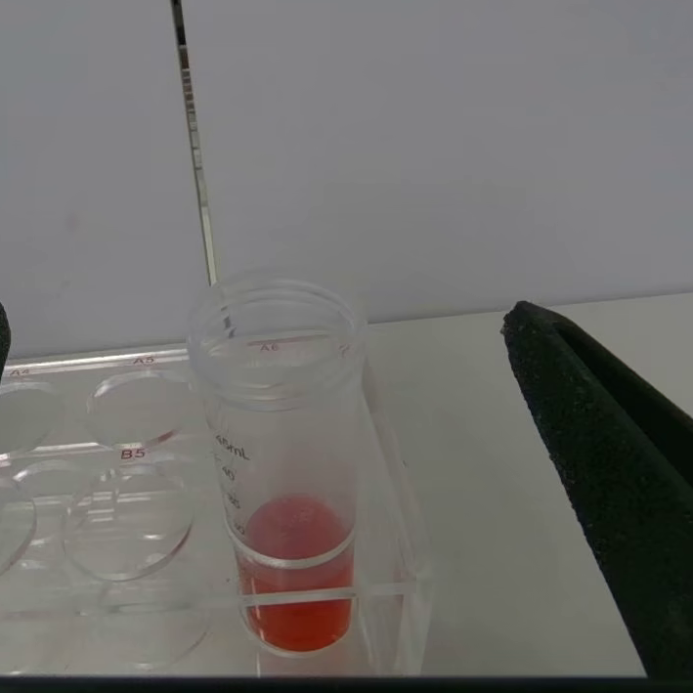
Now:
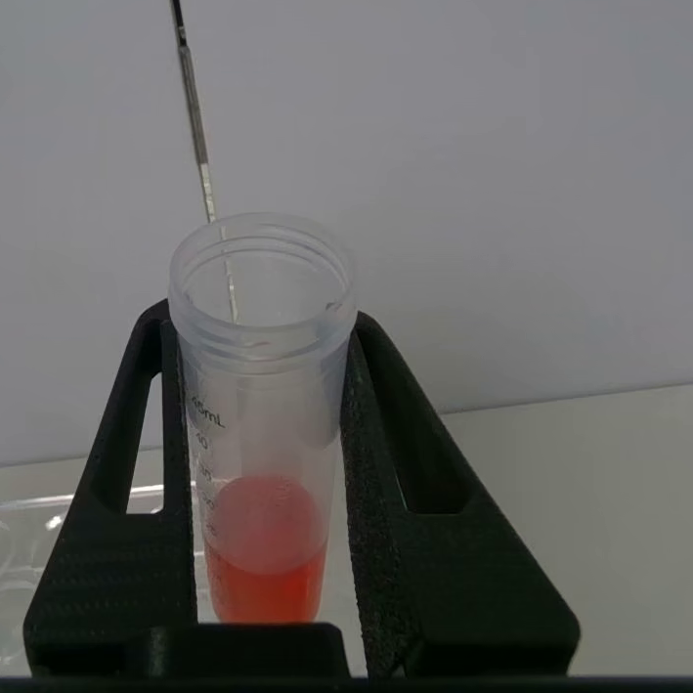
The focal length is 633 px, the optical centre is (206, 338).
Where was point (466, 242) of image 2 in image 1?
[480, 113]
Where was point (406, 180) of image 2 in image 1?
[417, 29]
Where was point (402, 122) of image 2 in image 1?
out of view
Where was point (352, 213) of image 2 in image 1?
[353, 69]
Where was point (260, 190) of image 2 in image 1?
[248, 33]
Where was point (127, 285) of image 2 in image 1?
[91, 149]
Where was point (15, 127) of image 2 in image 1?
out of view
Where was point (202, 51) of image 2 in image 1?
out of view
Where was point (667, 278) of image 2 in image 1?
out of view
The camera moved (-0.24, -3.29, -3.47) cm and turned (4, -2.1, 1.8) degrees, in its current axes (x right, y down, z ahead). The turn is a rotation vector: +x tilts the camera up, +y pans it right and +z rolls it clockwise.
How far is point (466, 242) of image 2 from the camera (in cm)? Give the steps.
In image 1: (480, 113)
Lens distortion: small
Corrected for the turn = (480, 113) rotated by (-4, 2.1, -1.8) degrees = (495, 150)
Shift in y = 150 - 242 = -92 px
Pixels from centre = 150 - 338 = -188 px
Depth = (focal length * move down - pixels from centre * move ahead) / shift = (633 * (-3.29) - (-188) * (-3.47)) / (-92) = (-2082.57 - 652.36) / (-92) = -2734.93 / (-92) = 29.7 cm
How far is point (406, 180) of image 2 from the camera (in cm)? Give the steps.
In image 1: (417, 29)
Lens distortion: small
Corrected for the turn = (417, 29) rotated by (-4, 2.1, -1.8) degrees = (427, 72)
Shift in y = 72 - 180 = -108 px
Pixels from centre = 72 - 338 = -266 px
Depth = (focal length * move down - pixels from centre * move ahead) / shift = (633 * (-3.29) - (-266) * (-3.47)) / (-108) = (-2082.57 - 923.02) / (-108) = -3005.59 / (-108) = 27.8 cm
